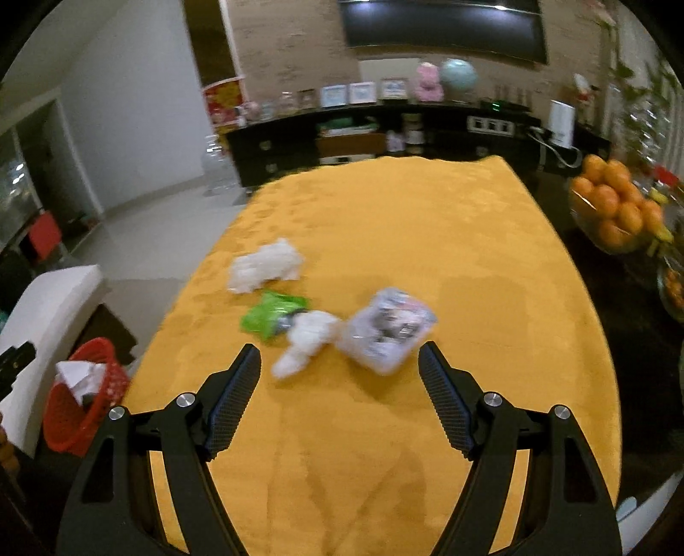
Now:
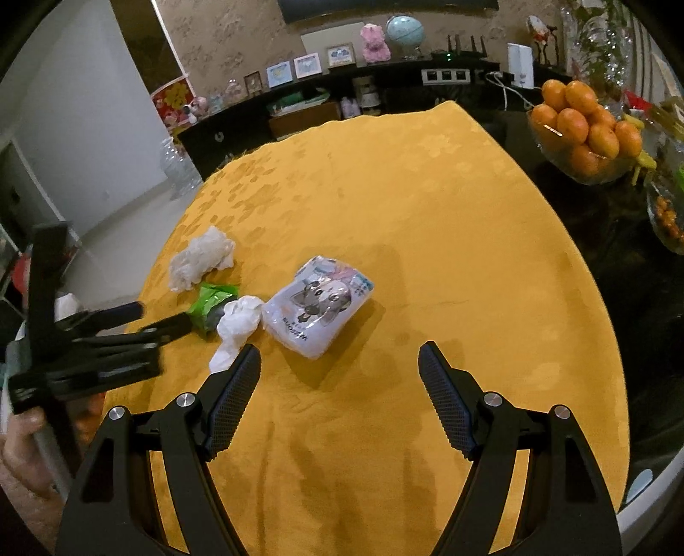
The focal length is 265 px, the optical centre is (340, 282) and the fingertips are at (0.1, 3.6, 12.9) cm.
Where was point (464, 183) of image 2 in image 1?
[508, 241]
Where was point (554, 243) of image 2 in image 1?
[576, 301]
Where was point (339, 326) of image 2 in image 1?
[409, 349]
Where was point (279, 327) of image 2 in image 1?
[358, 344]
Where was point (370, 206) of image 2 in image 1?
[428, 248]
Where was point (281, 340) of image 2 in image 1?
[356, 355]
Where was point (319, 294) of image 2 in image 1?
[391, 320]
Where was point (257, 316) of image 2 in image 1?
[330, 330]
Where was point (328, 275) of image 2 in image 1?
[400, 304]
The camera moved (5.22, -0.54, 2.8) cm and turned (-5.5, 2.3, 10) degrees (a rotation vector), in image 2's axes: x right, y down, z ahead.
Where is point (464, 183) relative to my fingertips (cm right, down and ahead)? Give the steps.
Match in image 1: (508, 241)
Lens distortion: too large to triangulate
Depth by eye ~ 26.8 cm
Right of the camera ~ 14.4 cm
Down from the camera ~ -11.5 cm
From the fingertips = (right, down, depth) - fingertips = (14.4, -11.5, 26.8) - (0.1, 3.6, 12.9) = (14.3, -15.1, 13.9) cm
Between the fingers? no
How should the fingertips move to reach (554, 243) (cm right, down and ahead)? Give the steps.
Match in image 1: (576, 301)
Lens distortion: too large to triangulate
Depth by eye ~ 18.0 cm
Right of the camera ~ 19.5 cm
Down from the camera ~ -3.6 cm
From the fingertips = (right, down, depth) - fingertips = (19.5, -3.6, 18.0) - (0.1, 3.6, 12.9) = (19.4, -7.2, 5.1) cm
Between the fingers? no
